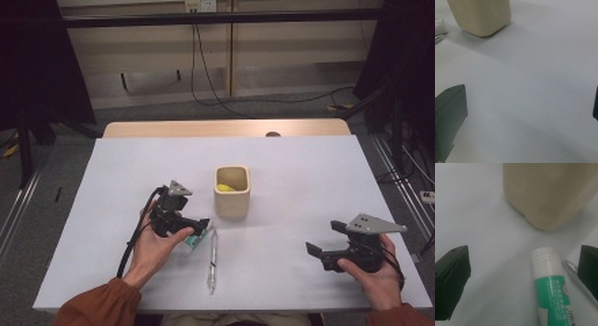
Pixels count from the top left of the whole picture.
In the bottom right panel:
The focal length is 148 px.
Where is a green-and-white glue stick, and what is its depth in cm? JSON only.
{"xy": [550, 291], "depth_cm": 11.1}
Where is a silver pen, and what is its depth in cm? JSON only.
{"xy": [573, 267], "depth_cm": 13.8}
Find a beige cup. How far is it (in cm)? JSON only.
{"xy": [552, 190], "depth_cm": 10.5}
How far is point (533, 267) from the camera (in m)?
0.13
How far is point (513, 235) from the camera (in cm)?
15.8
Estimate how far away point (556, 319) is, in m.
0.10
